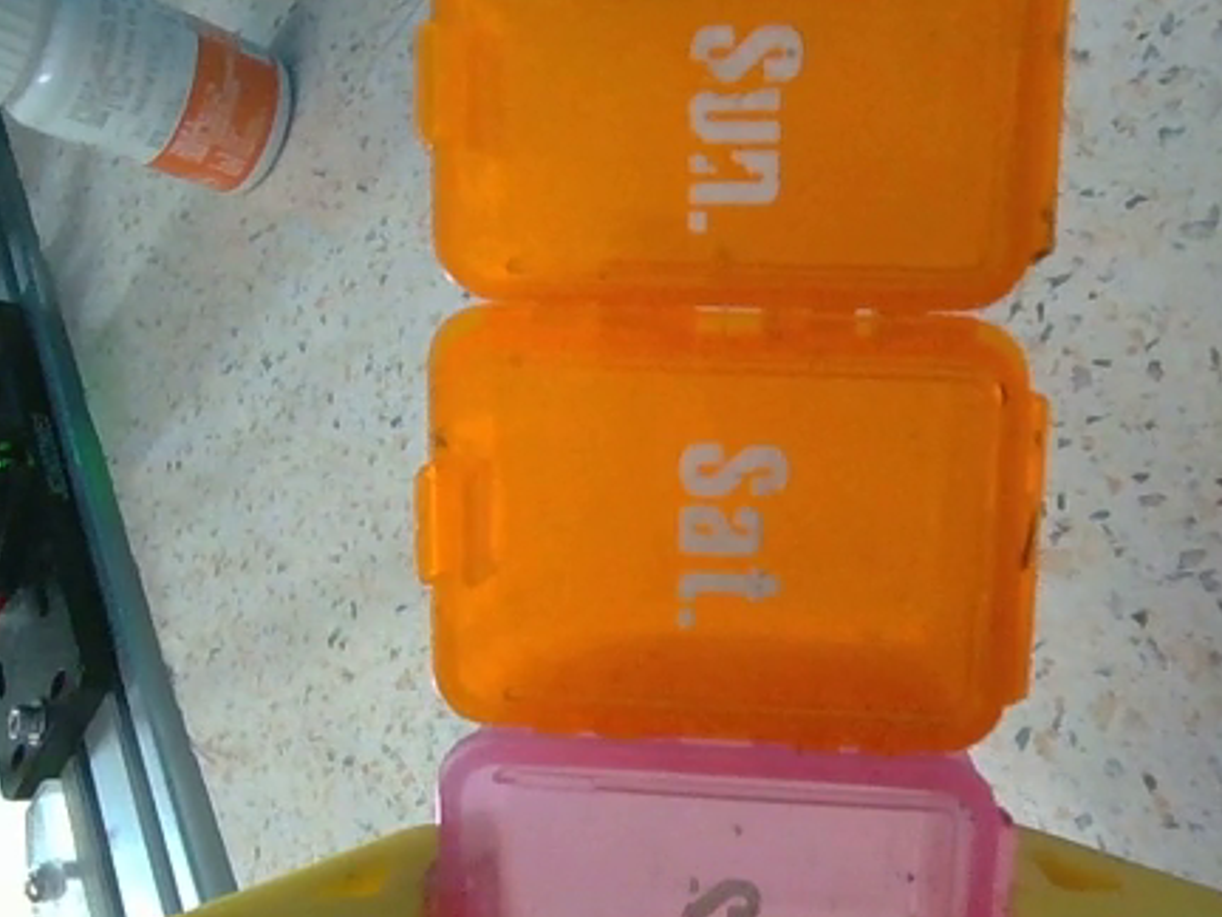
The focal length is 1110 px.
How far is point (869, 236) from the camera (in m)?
0.069
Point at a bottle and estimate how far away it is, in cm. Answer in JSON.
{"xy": [89, 63], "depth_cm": 27.6}
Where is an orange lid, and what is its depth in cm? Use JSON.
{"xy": [736, 72], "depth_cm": 6.8}
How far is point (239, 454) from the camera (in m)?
0.306
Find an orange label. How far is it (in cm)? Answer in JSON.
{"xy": [233, 100], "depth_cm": 30.2}
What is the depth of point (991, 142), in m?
0.067
